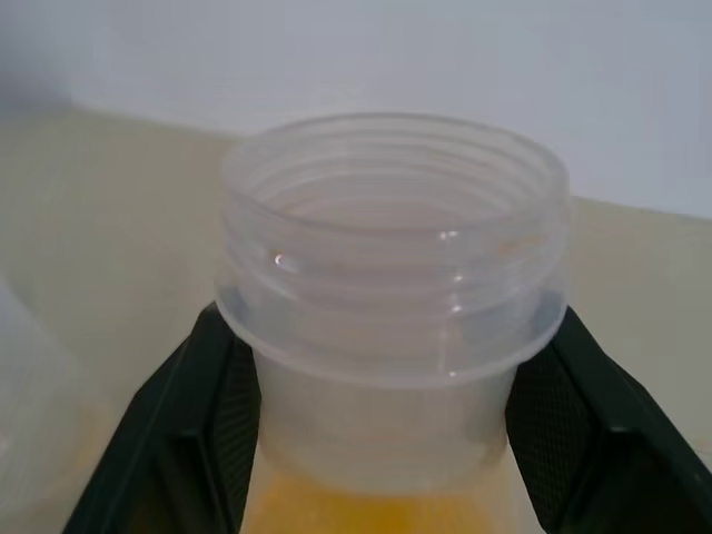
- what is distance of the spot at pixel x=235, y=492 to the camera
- 6.6cm
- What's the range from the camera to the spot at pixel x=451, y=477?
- 7.7cm
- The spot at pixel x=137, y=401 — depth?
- 6.1cm
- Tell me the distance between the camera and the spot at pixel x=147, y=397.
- 6.1cm
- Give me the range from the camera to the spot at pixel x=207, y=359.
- 6.4cm
